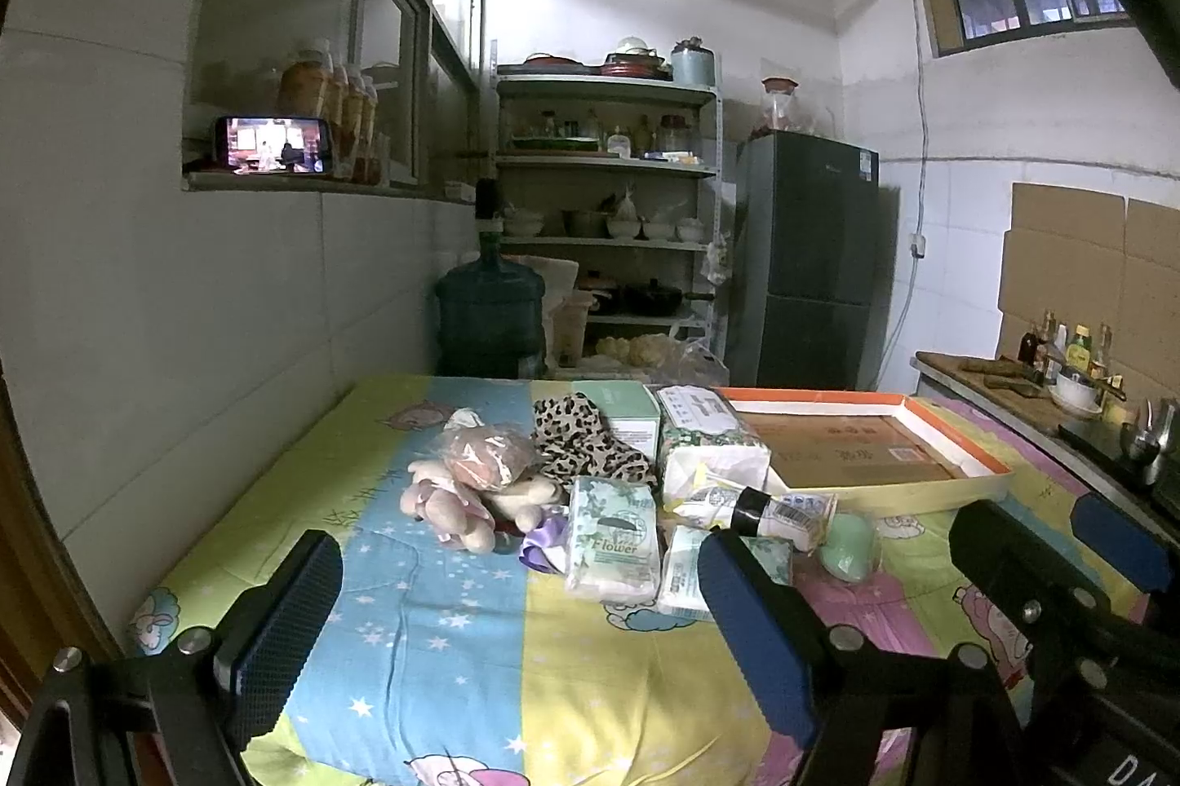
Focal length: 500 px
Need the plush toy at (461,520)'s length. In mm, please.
Roughly 64 mm.

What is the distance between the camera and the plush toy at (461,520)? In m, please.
It's about 0.291 m away.

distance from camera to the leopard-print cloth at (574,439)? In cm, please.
Approximately 36.7 cm.

